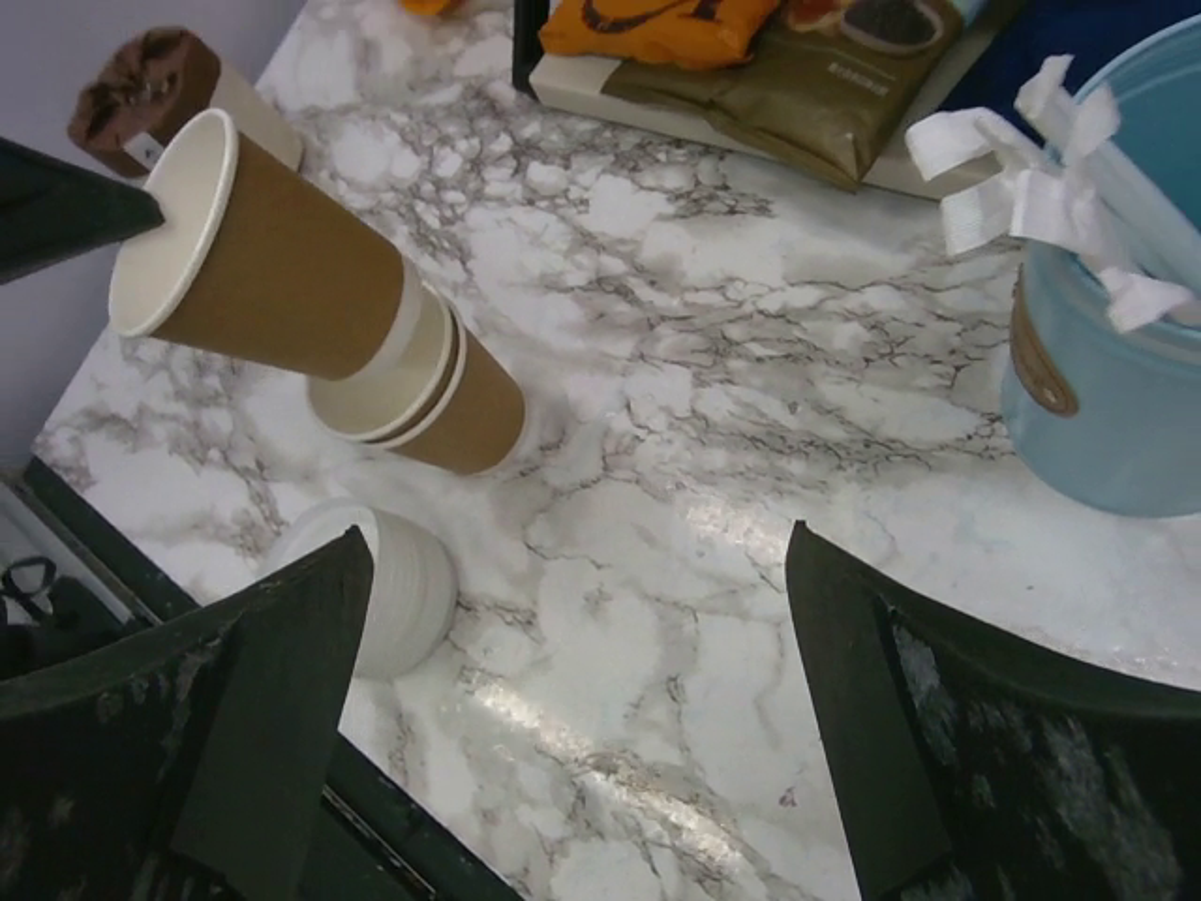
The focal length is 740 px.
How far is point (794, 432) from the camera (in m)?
0.371
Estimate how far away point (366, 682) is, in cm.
42.8
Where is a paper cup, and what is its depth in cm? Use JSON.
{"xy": [265, 273], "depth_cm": 25.3}
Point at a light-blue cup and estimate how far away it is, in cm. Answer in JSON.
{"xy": [1098, 402], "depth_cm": 23.0}
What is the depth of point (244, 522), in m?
0.510
